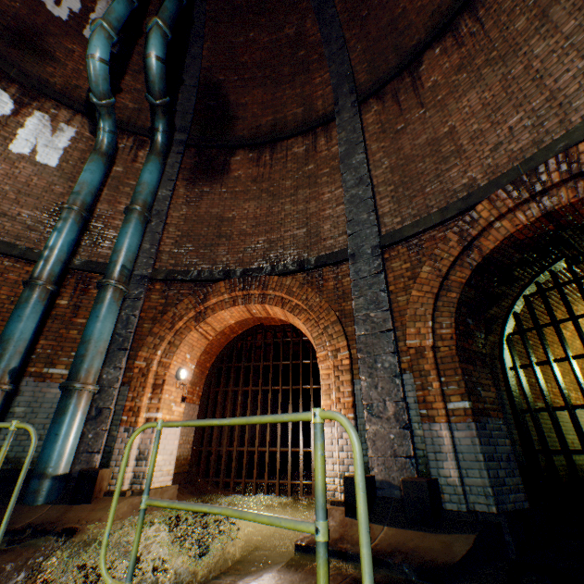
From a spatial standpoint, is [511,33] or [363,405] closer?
[363,405]

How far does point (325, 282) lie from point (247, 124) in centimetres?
693

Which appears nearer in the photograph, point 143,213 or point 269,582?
point 269,582

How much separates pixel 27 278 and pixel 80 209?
1.87 meters

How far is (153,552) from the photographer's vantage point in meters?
3.95

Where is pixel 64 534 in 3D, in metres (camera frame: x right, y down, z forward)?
(-2.92, 3.11, 3.80)

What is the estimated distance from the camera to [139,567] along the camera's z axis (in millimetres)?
3450

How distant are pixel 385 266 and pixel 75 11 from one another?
1222 centimetres

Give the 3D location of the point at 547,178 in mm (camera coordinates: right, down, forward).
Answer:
(3549, -1582, 4103)

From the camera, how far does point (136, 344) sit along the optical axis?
6.48 metres

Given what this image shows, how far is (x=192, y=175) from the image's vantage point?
905 cm

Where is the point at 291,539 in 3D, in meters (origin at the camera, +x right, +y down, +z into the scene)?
(-0.01, 3.40, 4.07)

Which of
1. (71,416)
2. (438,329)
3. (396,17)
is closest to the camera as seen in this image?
(438,329)

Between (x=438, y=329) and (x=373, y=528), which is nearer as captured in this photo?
(x=373, y=528)

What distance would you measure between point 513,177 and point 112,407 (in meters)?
8.02

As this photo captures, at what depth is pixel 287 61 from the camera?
10286 millimetres

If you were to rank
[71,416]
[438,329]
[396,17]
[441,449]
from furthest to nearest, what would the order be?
[396,17] → [71,416] → [438,329] → [441,449]

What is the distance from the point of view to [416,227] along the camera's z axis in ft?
18.4

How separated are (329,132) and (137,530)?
369 inches

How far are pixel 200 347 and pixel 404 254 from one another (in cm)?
511

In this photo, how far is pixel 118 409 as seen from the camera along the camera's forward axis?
5.85 meters

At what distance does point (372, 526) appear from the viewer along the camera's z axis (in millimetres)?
3654

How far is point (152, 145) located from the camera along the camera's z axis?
8.66 meters
